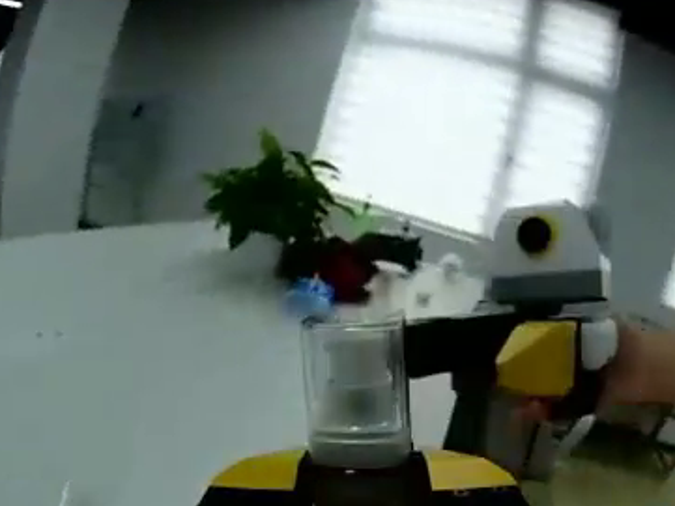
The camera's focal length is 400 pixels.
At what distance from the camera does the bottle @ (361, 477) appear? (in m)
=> 0.10
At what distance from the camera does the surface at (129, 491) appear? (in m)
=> 0.30
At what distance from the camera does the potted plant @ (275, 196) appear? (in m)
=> 1.02
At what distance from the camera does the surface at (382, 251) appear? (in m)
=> 1.47
